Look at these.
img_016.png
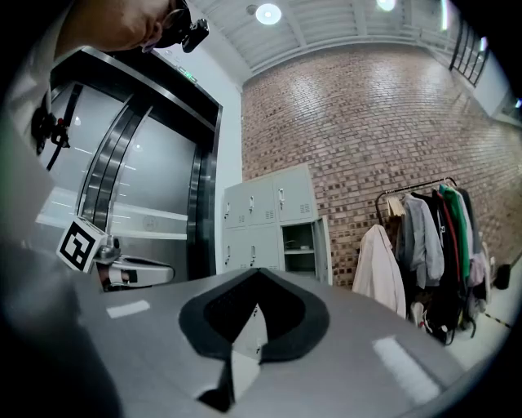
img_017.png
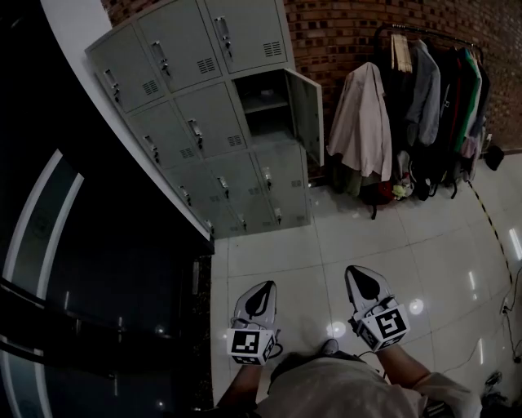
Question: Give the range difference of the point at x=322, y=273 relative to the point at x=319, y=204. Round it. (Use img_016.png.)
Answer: -42 cm

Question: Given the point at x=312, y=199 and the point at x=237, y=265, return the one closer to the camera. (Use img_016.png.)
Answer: The point at x=312, y=199

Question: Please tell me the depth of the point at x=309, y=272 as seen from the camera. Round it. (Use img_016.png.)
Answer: 89 cm

